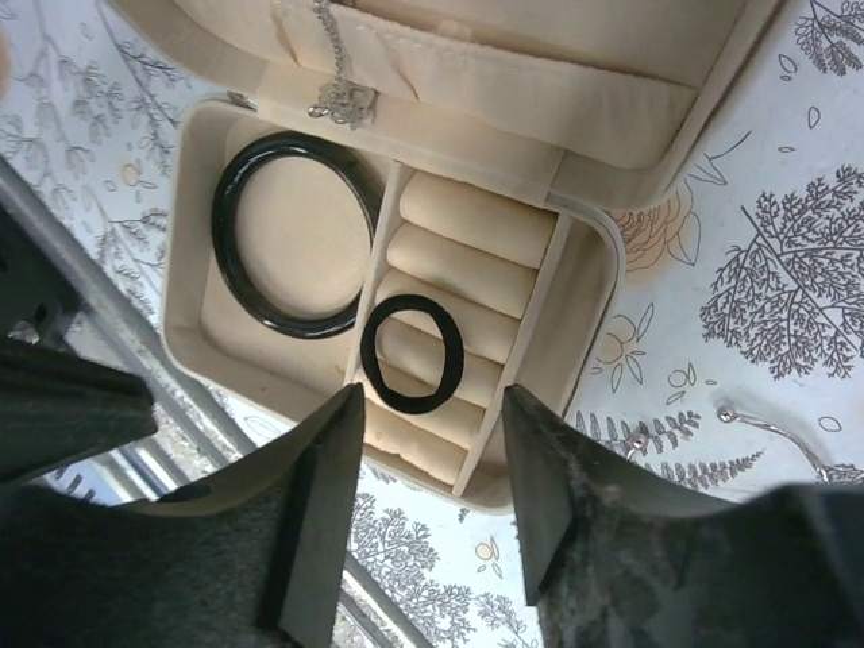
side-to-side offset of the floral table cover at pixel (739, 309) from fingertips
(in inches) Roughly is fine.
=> right by 4 in
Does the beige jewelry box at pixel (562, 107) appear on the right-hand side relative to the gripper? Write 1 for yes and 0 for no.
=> 1
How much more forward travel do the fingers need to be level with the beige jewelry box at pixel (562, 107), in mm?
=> 36 mm
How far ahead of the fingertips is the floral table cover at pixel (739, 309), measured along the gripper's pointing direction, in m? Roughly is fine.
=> 0.03 m
